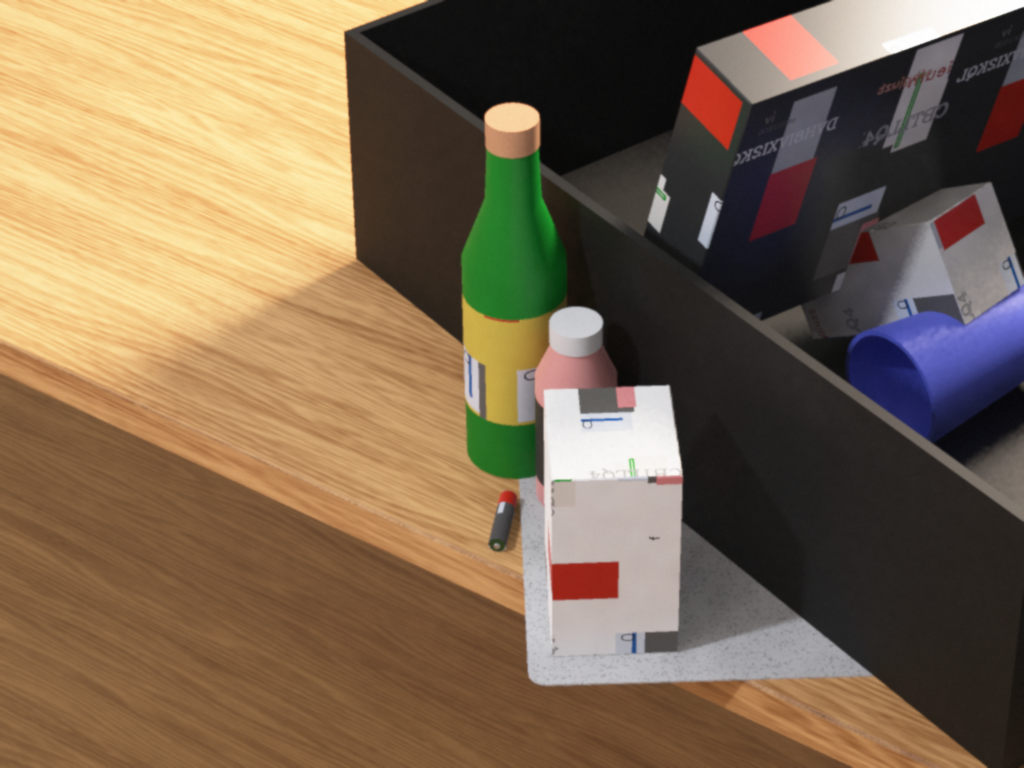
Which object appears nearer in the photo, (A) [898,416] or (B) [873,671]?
(B) [873,671]

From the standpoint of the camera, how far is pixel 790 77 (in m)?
1.612

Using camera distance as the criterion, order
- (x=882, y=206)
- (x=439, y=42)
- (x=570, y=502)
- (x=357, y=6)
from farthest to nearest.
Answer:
1. (x=357, y=6)
2. (x=439, y=42)
3. (x=882, y=206)
4. (x=570, y=502)

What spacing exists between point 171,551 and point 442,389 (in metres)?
1.150

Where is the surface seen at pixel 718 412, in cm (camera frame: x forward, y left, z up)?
(163.7, -11.4, -1.6)

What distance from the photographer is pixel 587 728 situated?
8.898 ft

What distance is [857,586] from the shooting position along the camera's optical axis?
1.587 m

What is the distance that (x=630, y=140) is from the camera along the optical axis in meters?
2.026

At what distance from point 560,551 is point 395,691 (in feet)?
3.944

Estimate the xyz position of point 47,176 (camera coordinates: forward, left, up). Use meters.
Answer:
(2.017, 0.316, 0.141)

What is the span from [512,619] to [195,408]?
106.5 centimetres

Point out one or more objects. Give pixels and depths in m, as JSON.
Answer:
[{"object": "bottle", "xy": [509, 296], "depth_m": 1.667}, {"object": "box", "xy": [924, 265], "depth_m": 1.739}]

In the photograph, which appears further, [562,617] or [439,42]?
[439,42]

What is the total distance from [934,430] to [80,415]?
1545 mm

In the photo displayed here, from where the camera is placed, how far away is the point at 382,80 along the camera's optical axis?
181.2cm

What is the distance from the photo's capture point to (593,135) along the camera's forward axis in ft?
6.566

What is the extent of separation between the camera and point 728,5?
2.019 m

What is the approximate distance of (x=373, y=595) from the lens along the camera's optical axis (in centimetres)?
286.3
